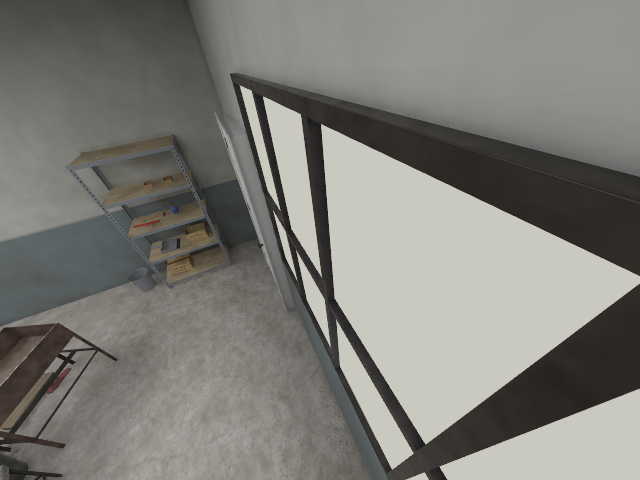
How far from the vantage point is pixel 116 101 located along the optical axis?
2.26 m

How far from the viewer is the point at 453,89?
186 millimetres

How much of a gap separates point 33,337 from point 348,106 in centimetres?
342.7

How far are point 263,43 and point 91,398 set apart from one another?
338.1 cm

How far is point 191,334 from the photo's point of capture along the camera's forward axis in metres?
2.65

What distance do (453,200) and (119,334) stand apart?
3776mm

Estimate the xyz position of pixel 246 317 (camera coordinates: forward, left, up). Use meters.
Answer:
(2.758, 0.896, -0.945)

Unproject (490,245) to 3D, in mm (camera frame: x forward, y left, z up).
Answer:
(198, -149, -5)

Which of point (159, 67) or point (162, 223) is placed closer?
point (159, 67)

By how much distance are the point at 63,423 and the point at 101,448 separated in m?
0.54

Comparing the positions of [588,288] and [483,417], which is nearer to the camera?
[588,288]

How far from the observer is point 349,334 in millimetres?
680

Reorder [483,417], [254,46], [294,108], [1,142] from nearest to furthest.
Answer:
1. [483,417]
2. [294,108]
3. [254,46]
4. [1,142]

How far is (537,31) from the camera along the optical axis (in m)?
0.13

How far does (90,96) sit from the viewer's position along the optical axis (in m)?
2.17

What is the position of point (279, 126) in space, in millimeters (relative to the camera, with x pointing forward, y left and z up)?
(680, 122, 341)

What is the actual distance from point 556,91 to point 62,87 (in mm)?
3405

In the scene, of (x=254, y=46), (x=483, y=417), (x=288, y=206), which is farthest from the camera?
(x=288, y=206)

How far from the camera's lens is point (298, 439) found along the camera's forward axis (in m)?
1.86

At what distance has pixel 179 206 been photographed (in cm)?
305.2

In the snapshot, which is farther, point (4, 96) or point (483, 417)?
point (4, 96)

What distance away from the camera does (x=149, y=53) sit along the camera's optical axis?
216.7 centimetres

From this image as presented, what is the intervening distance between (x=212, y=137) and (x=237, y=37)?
7.523 feet
